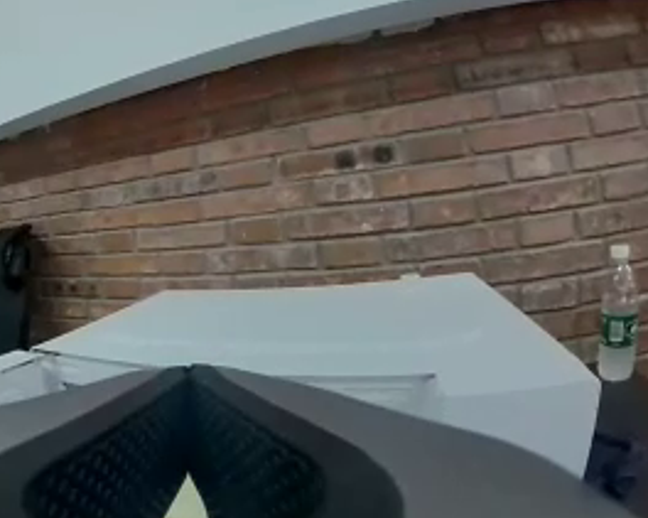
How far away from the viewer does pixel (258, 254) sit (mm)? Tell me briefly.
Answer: Roughly 767 mm.
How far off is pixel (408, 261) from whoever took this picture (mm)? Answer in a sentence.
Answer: The camera is 733 mm from pixel (408, 261).
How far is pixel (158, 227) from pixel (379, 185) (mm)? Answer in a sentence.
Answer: I get 491 mm.
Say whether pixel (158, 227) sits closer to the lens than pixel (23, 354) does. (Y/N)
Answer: N
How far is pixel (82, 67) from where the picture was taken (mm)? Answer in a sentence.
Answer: It's roughly 610 mm from the lens.
